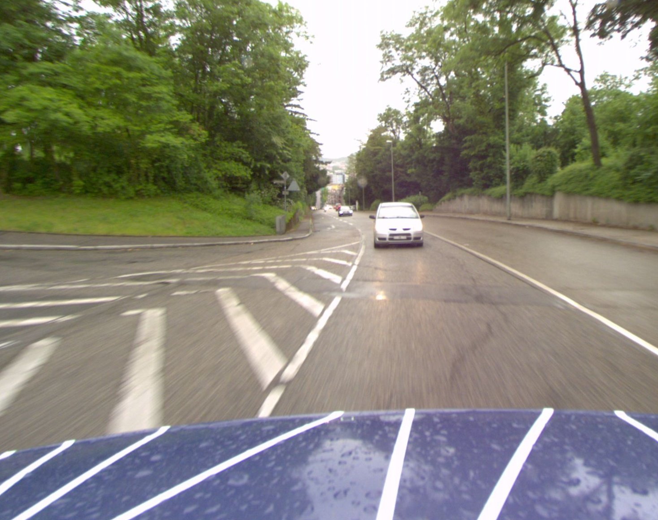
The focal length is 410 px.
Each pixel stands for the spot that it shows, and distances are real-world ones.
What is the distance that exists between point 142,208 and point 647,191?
68.5ft

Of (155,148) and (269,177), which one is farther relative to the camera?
(269,177)

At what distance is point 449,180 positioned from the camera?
36798 millimetres

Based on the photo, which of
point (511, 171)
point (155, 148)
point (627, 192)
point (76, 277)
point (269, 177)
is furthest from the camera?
point (269, 177)

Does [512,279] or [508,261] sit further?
[508,261]

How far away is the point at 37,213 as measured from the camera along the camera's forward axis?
58.5 ft

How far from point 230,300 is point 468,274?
470 centimetres

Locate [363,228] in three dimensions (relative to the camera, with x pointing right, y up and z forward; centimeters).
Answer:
(256, 218, 2761)

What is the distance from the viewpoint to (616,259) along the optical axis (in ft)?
28.3

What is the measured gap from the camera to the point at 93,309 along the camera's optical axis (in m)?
7.78

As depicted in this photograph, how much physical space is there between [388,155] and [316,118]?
1961cm

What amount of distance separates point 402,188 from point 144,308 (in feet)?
187

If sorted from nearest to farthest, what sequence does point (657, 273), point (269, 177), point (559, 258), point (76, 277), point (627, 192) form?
point (657, 273)
point (559, 258)
point (76, 277)
point (627, 192)
point (269, 177)

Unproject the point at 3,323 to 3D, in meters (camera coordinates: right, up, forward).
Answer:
(-4.55, -0.83, 7.22)

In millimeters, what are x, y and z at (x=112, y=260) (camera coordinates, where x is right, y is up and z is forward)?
(-5917, 96, 13301)

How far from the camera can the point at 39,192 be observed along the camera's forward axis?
2013cm

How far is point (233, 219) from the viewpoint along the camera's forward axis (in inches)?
918

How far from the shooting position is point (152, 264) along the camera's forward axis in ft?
42.0

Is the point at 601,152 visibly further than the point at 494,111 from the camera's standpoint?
No

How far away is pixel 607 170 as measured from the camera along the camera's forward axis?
1516 centimetres

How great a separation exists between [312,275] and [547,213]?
16104 millimetres

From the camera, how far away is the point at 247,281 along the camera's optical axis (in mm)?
9277

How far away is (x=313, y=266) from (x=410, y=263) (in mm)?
2538
